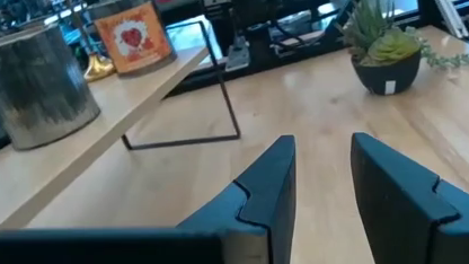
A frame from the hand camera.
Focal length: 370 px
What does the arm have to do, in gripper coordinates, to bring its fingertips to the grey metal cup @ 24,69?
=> Left by 215 mm, down by 31 mm and forward by 171 mm
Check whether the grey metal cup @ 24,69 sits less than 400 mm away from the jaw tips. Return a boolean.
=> True
